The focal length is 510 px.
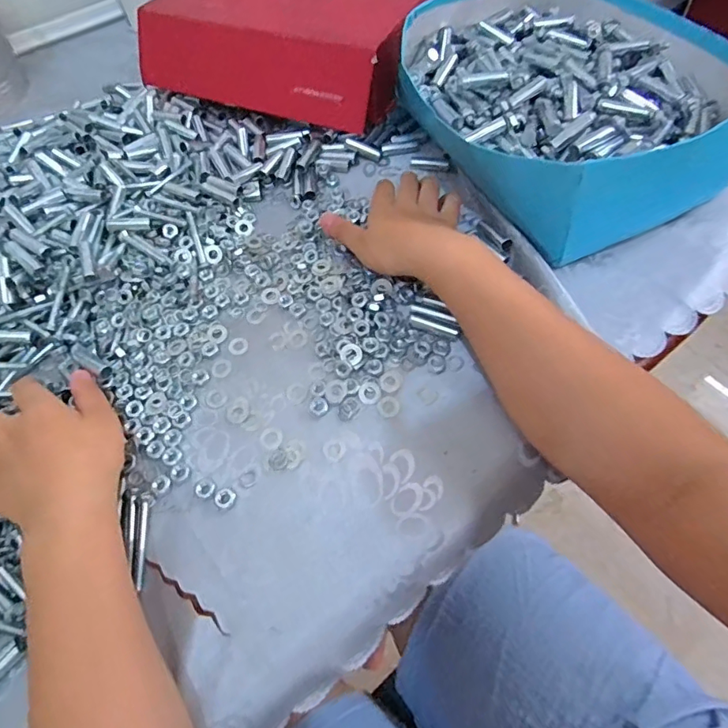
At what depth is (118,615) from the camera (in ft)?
0.888

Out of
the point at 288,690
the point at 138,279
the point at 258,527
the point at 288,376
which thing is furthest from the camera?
the point at 138,279

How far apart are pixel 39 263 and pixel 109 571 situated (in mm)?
268

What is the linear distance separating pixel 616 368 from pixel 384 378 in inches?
5.99

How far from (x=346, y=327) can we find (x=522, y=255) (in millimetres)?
156

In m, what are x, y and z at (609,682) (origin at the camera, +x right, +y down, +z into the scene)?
(0.188, 0.243, 0.430)

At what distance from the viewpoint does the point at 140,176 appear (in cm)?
48.0

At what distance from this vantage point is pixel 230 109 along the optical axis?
55.1 cm

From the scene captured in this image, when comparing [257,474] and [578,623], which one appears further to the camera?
[578,623]

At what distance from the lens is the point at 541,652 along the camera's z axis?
0.450m

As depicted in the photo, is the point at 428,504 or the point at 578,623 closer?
the point at 428,504

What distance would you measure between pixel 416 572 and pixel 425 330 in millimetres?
167

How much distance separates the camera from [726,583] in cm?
27.7

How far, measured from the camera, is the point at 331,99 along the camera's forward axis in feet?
1.595

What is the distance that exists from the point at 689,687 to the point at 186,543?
1.395ft

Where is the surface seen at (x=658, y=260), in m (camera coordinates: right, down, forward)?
(0.239, -0.086, 0.419)

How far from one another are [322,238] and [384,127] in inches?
6.52

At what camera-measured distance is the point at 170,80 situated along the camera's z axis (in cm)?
55.5

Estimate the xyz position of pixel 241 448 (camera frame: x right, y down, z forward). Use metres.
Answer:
(-0.088, 0.058, 0.362)

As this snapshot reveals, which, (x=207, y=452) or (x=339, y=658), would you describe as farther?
(x=207, y=452)

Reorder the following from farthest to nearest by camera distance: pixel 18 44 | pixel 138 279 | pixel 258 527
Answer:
pixel 18 44 > pixel 138 279 > pixel 258 527

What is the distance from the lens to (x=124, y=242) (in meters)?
0.435

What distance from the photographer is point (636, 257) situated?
423mm
